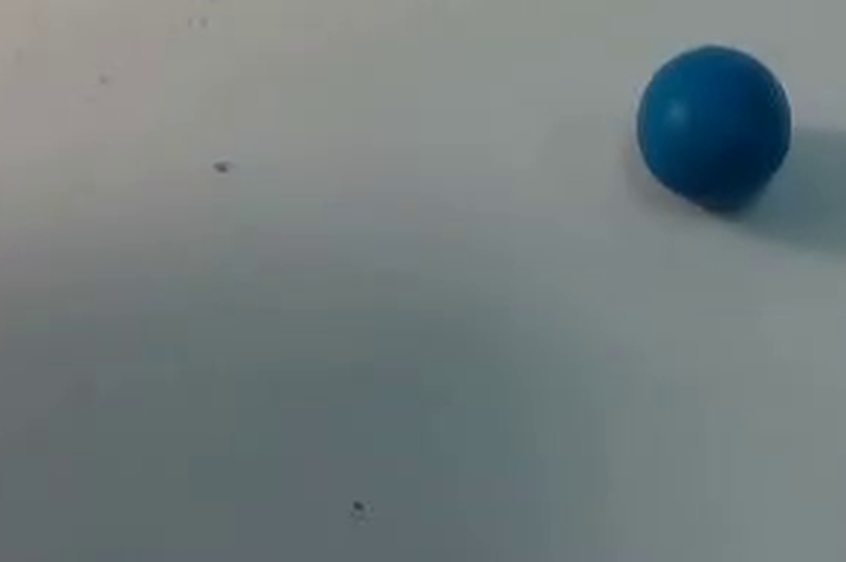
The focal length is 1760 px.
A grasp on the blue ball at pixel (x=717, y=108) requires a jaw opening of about 0.041 meters.
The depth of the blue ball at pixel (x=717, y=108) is 0.460 meters.
